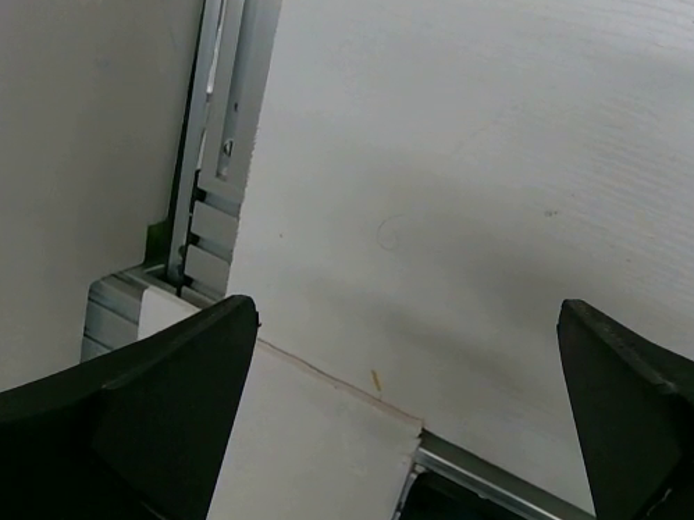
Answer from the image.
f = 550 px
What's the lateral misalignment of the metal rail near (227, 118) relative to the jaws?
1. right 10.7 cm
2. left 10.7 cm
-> 2. left 10.7 cm
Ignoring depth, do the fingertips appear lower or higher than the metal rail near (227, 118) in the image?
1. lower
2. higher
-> 1. lower
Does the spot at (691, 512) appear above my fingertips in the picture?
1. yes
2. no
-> 2. no
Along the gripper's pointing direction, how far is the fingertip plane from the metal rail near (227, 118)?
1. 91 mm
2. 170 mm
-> 2. 170 mm
